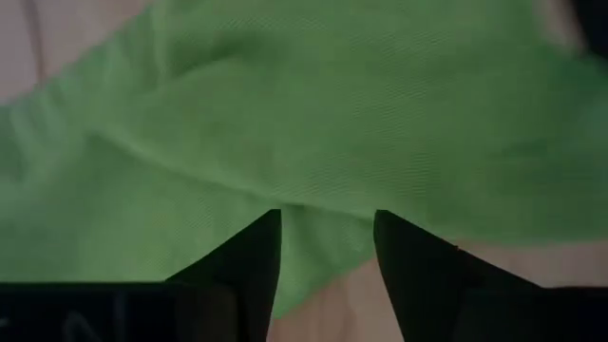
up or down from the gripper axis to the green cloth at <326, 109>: up
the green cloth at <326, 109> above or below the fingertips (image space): above
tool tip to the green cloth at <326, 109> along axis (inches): 4
